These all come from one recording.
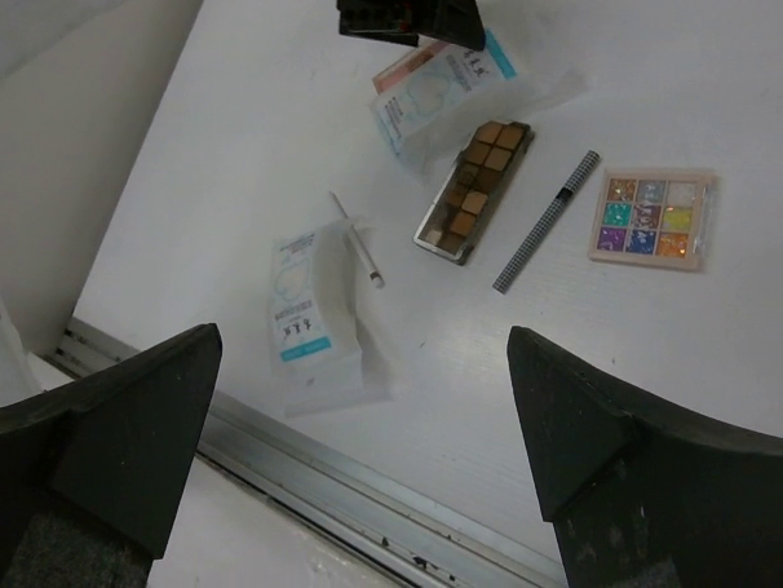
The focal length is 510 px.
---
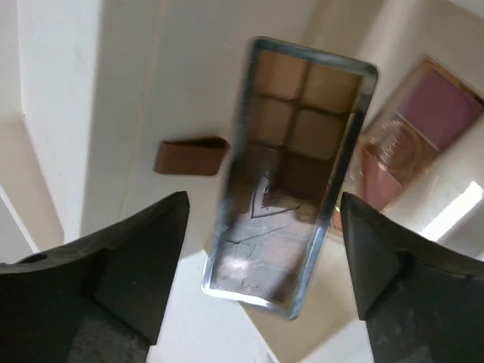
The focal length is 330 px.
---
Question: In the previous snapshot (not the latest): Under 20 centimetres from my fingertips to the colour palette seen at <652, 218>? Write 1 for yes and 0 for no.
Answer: 0

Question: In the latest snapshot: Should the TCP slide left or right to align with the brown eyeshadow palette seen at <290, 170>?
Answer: Going by the photo, right.

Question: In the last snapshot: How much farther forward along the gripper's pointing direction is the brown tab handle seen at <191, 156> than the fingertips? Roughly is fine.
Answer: 3 centimetres.

